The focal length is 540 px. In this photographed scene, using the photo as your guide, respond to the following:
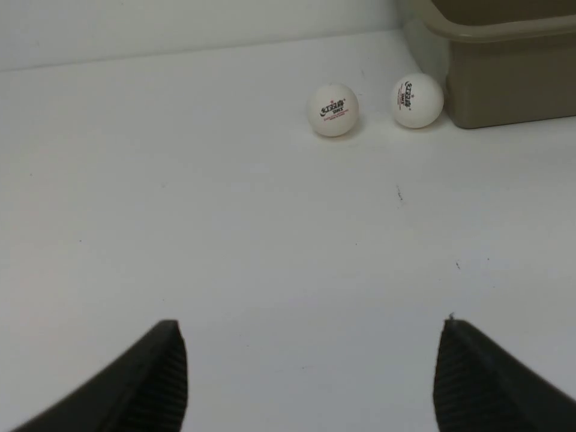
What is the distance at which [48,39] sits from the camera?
0.56 m

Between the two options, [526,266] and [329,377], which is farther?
[526,266]

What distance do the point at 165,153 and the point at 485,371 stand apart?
0.37m

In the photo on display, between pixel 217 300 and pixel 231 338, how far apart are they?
0.095ft

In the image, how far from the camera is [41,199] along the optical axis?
1.291 ft

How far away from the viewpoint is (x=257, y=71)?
0.52m

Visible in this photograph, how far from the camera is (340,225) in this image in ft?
1.14

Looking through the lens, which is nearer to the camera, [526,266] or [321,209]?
[526,266]

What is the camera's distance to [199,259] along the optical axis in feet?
1.10

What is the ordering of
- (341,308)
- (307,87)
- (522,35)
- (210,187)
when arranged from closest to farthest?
(341,308)
(522,35)
(210,187)
(307,87)

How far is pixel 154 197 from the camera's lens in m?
0.39

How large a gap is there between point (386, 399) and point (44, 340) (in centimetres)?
18.5

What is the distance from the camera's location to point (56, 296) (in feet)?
1.05

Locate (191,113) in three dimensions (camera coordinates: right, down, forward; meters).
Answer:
(-0.083, -0.089, 0.471)

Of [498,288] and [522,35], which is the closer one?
[498,288]

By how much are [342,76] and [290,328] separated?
11.47 inches

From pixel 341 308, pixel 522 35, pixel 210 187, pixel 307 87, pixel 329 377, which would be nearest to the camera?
pixel 329 377

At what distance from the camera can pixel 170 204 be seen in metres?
0.38

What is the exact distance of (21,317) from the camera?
0.31m

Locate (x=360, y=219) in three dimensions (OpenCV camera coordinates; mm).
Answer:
(47, 3, 351)

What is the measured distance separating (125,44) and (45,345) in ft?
1.23

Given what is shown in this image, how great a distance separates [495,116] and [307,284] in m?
0.21

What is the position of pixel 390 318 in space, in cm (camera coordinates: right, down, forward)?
(5.5, 5.5, 28.6)
